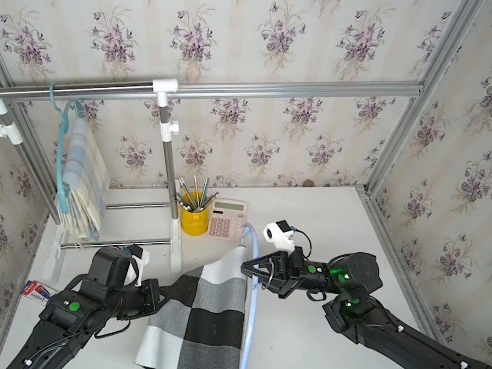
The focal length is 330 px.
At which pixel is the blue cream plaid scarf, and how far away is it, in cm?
(87, 184), 84.9 cm
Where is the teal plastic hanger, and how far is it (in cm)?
(65, 188), 77.5 cm
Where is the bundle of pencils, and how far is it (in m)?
(195, 199), 1.069 m
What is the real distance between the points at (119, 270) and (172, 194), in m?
0.439
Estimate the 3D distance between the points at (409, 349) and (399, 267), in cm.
62.3
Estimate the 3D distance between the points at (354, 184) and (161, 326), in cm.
95.6
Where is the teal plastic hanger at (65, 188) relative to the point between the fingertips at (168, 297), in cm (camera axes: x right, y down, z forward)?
-24.1, -24.5, 2.7
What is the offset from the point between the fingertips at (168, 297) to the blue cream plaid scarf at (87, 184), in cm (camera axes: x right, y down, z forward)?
-21.7, -26.3, 10.2
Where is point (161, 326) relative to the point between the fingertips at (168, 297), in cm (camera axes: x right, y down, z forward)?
-1.0, 4.8, -5.0
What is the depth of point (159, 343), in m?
0.686
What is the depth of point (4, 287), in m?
0.971
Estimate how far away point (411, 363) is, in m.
0.507
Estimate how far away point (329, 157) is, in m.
1.192
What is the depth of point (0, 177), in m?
0.962
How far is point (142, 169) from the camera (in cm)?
121.6
